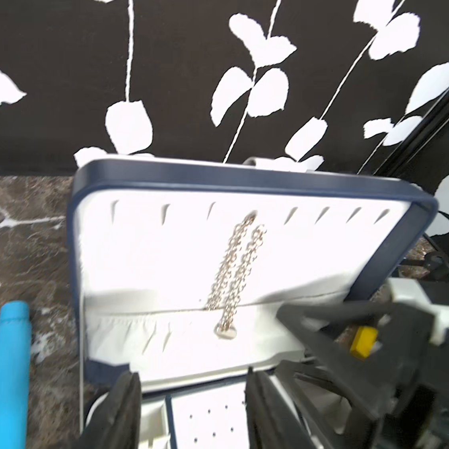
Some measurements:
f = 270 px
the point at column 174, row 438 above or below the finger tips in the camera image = below
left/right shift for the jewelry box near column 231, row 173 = 0.022 m right
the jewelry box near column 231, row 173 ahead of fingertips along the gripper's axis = 0.085 m
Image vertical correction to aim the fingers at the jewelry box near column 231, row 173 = up
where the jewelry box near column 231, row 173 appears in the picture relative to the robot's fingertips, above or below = above
